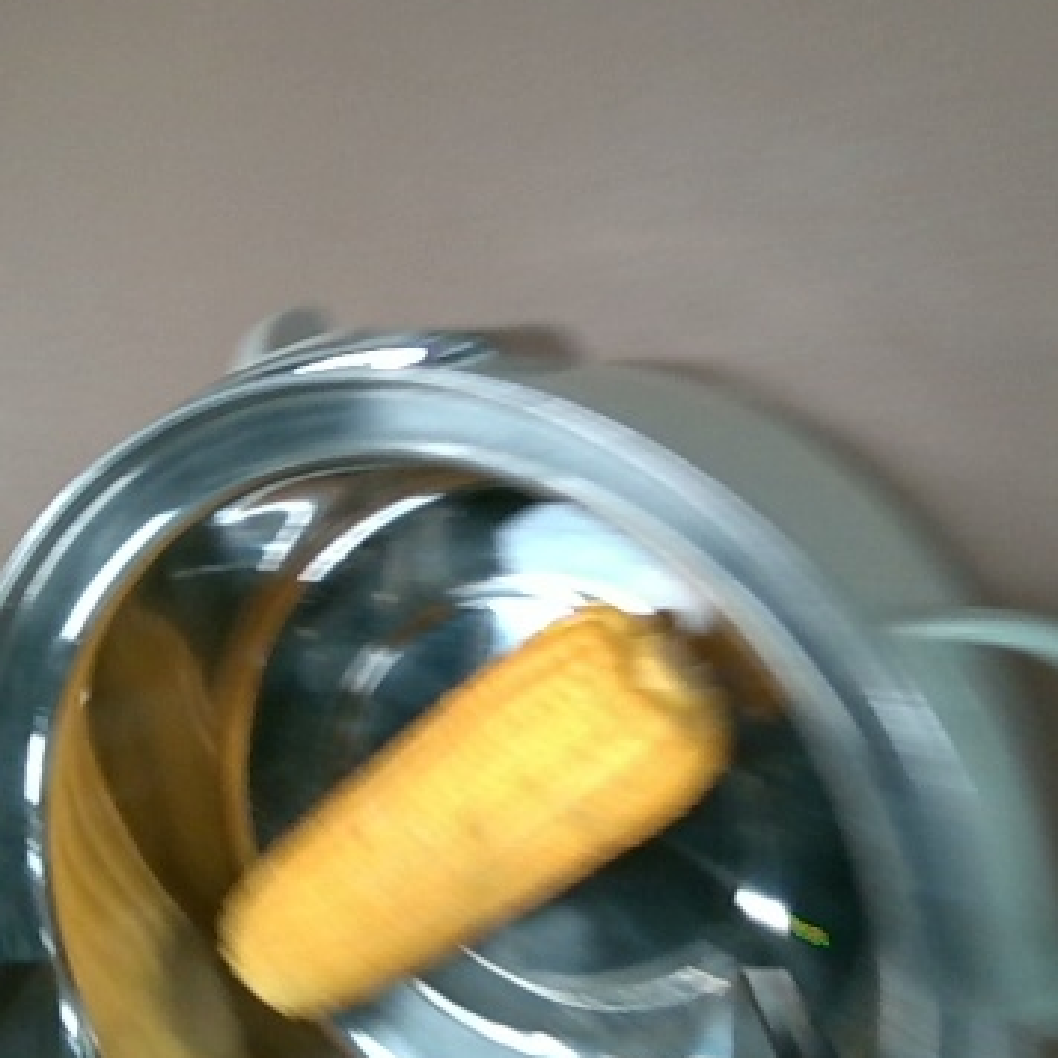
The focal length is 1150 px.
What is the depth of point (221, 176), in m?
0.382
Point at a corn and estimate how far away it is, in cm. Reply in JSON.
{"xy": [583, 738], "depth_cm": 23.4}
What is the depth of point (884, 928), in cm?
18.9
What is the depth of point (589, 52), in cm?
32.6
